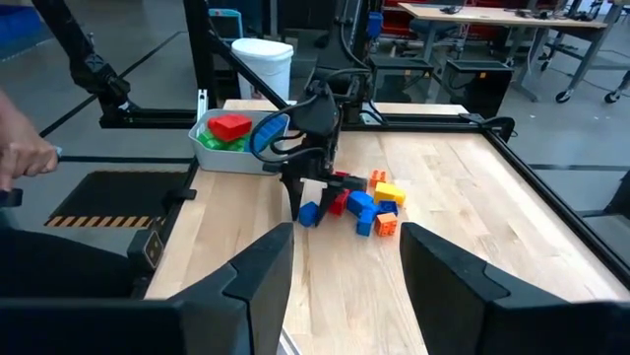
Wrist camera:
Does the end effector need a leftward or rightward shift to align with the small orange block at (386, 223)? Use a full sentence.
From the hand's current position, the small orange block at (386, 223) is to the right.
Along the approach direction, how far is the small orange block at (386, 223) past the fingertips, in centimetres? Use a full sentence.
Along the gripper's pointing direction, the small orange block at (386, 223) lies ahead of the fingertips by 38.3 centimetres.
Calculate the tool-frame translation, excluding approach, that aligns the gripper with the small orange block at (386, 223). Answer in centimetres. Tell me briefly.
You'd move 10.7 centimetres to the right and 20.5 centimetres down.
